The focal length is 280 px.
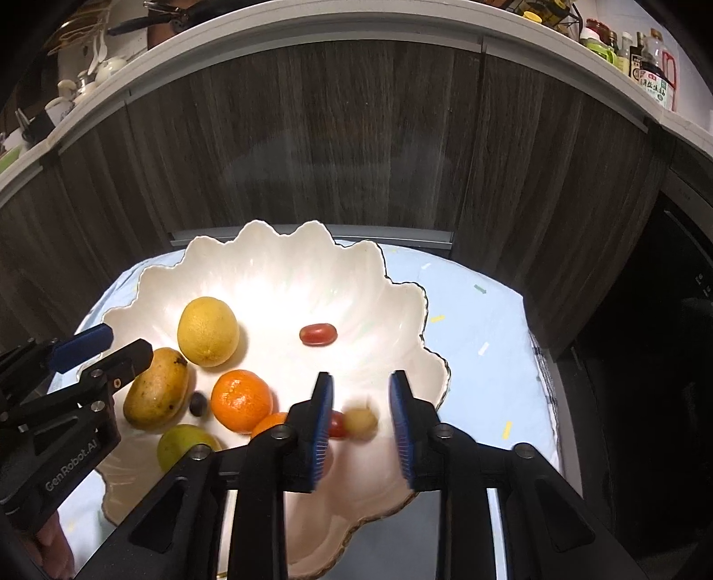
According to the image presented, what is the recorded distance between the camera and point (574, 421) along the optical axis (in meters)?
0.495

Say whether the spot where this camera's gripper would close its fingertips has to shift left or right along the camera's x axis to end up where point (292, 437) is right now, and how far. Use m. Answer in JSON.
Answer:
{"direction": "left", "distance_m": 0.022}

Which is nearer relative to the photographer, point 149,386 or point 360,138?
point 149,386

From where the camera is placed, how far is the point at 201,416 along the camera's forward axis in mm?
179

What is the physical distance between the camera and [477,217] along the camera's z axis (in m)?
0.408

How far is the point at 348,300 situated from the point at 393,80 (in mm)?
296

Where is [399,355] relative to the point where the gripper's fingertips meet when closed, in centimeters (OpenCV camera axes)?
(2.5, -0.4, 5.1)

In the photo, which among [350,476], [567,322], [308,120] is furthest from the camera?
[567,322]

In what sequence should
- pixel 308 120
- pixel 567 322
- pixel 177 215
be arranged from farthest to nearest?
pixel 567 322
pixel 177 215
pixel 308 120

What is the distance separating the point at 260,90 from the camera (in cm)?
27.8

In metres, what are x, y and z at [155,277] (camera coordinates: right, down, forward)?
(-0.198, -0.029, 0.211)

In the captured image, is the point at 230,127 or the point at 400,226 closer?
the point at 230,127

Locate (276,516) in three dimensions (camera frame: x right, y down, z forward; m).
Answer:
(-0.019, 0.047, 0.047)

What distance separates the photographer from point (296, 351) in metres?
0.225

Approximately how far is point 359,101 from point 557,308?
1.960ft

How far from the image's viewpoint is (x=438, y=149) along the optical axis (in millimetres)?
334

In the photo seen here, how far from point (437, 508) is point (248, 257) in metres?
0.262

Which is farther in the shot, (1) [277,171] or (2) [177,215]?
(2) [177,215]

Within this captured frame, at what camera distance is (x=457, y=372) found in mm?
209

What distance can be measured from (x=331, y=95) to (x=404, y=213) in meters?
0.219

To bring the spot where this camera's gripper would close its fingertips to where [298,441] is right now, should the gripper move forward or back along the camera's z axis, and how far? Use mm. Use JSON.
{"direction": "back", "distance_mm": 54}

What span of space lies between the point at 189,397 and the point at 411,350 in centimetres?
18.3

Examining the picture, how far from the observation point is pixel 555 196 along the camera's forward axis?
0.347 meters

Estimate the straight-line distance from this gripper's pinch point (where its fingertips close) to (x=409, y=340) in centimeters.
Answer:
5.8

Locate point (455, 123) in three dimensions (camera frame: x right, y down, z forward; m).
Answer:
(0.130, -0.252, 0.301)

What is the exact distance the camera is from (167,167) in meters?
0.361

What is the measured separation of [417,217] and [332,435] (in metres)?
0.366
